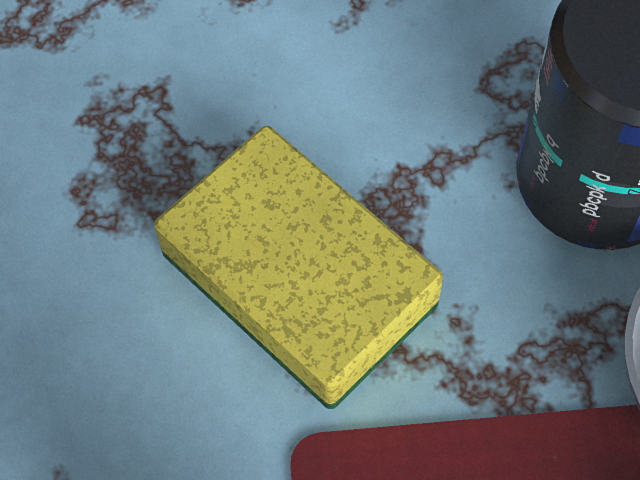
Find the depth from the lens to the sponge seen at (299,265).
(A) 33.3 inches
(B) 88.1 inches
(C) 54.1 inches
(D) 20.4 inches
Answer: D
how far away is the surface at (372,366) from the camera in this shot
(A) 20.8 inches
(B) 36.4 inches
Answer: A
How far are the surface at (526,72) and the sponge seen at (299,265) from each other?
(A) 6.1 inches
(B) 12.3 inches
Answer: A
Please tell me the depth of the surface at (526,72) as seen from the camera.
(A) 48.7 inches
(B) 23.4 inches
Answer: B
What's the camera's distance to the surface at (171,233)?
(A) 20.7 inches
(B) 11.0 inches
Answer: A
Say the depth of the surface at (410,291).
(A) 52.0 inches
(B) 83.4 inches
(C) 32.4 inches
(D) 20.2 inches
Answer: D
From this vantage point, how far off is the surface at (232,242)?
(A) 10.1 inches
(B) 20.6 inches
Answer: B
